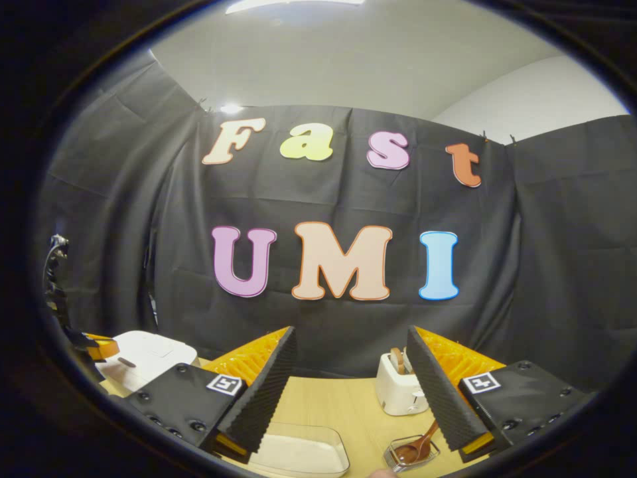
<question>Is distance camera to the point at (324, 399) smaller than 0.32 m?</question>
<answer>no</answer>
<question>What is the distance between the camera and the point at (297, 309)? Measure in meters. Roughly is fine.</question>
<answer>about 0.76 m</answer>
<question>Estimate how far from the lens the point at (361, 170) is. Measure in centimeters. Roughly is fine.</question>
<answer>about 85 cm</answer>
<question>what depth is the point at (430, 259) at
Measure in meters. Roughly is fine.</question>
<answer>about 0.73 m</answer>
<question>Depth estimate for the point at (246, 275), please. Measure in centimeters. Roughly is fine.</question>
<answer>about 77 cm</answer>
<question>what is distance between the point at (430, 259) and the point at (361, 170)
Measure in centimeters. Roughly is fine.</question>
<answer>about 50 cm</answer>
